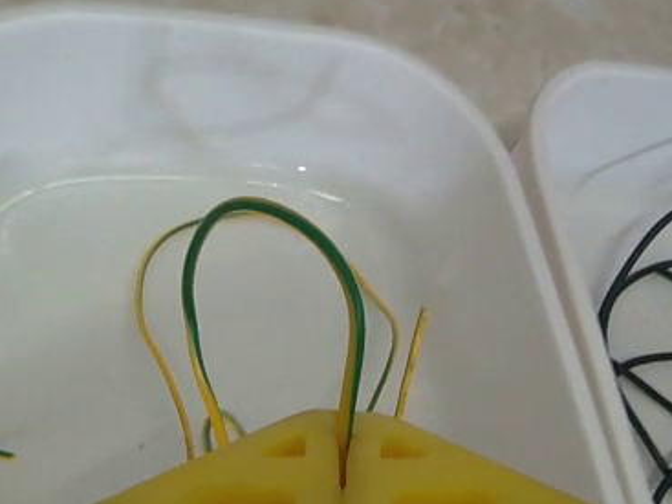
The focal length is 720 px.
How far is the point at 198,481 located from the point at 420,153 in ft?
0.54

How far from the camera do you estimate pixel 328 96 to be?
0.22 metres

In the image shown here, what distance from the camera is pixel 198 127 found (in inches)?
8.81

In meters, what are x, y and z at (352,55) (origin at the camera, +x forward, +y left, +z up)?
(0.208, -0.005, 0.058)

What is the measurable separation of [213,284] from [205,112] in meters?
0.05

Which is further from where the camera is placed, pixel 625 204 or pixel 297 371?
pixel 625 204

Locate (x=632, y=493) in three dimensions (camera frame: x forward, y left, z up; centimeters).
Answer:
(17.2, -6.9, -5.6)

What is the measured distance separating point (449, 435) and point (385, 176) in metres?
0.08

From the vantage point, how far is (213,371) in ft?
0.70

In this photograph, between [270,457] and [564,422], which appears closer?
[270,457]

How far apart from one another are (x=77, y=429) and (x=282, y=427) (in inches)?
5.03

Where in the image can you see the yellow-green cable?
(356,310)

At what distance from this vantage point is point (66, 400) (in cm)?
19.7

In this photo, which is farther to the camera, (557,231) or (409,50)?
(409,50)

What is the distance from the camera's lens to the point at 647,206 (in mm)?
308

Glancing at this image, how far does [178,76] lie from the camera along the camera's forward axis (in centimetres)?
20.3

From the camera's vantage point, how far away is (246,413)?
213mm

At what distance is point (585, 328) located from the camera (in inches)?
7.45
